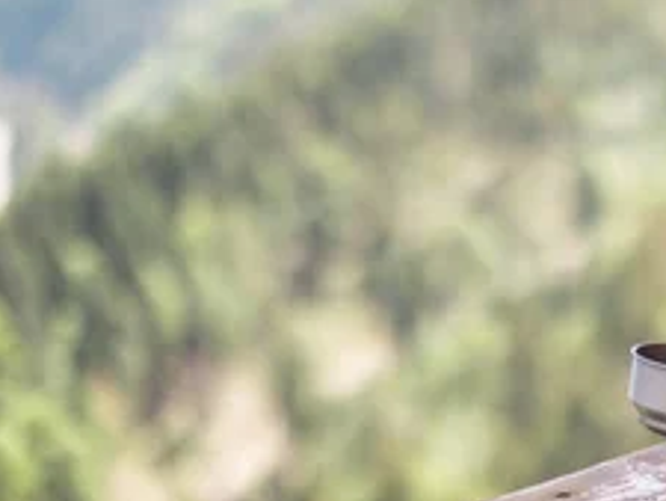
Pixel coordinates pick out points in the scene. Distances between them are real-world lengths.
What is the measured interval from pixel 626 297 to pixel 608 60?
78.5 inches

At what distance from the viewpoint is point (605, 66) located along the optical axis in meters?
13.4

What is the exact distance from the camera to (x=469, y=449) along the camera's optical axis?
39.4 feet

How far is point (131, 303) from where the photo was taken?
13.1 metres

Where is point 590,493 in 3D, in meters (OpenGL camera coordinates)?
(0.16, -0.15, -1.22)

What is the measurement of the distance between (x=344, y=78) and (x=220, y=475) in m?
3.09

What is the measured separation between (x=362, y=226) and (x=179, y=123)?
162 cm

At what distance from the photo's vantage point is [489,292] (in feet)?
41.1

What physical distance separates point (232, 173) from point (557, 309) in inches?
101

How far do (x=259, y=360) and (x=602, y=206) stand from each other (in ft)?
8.15

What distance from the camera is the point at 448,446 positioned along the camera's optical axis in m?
12.0

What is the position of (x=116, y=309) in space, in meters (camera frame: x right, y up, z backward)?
(-1.42, -0.40, -13.06)

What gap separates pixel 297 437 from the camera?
1263 cm

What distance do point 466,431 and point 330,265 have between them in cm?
178

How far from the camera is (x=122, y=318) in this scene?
13054 millimetres

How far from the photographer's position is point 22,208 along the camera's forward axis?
43.8 ft

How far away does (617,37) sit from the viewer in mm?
13582

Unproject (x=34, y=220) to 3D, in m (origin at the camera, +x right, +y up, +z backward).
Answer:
(-1.99, 0.19, -13.35)
